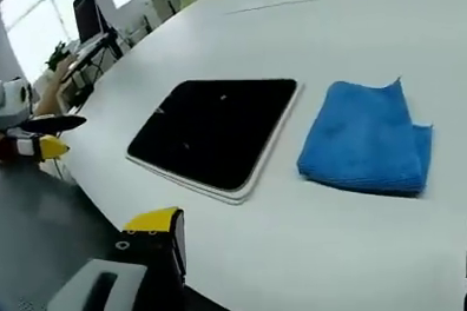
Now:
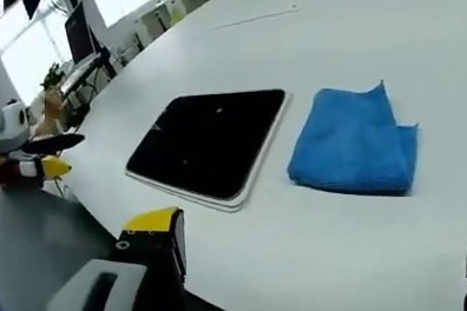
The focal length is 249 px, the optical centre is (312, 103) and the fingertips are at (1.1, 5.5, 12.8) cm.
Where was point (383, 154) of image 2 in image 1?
[397, 154]
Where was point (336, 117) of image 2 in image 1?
[350, 111]
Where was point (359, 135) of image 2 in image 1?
[372, 132]
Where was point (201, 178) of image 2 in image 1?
[204, 167]
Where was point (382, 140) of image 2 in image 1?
[396, 139]
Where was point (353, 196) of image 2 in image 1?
[363, 194]
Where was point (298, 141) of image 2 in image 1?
[309, 135]
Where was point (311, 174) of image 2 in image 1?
[321, 170]
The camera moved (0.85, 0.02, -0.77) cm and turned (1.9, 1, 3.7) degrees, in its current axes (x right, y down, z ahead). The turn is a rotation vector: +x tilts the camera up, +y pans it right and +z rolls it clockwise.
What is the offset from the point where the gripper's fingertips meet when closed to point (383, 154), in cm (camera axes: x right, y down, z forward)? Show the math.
Same point in image 1: (397, 154)
Lens distortion: too large to triangulate
Estimated depth: about 19.4 cm
Right of the camera: about 5.8 cm
Down from the camera: about 4.2 cm
Offset = (right, down, depth) - fingertips = (5.8, 4.2, 19.4) - (1.1, 5.5, 12.8) = (4.7, -1.3, 6.6) cm
Between the fingers? no
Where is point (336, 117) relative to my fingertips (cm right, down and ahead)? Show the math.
Same point in image 1: (350, 111)
Lens distortion: small
With the camera's turn undone = (350, 111) rotated by (-1.9, -1, -3.7) degrees = (346, 117)
Disparity in x = 346 - 336 = 10 px
Pixels from centre = 346 - 312 = 34 px
Depth = (focal length * move right - pixels from centre * move ahead) / disparity = (249 * 0.85 - 34 * (-0.77)) / 10 = (211.65 - (-26.18)) / 10 = 237.83 / 10 = 23.8 cm
Right of the camera = (x - centre x) * depth / focal length = (336 - 312) * 23.8 / 249 = 2.3 cm
Down from the camera = (y - centre y) * depth / focal length = (117 - 103) * 23.8 / 249 = 1.3 cm
Offset = (right, down, depth) - fingertips = (2.3, 1.3, 23.8) - (1.1, 5.5, 12.8) = (1.2, -4.2, 11.0) cm
Between the fingers? no
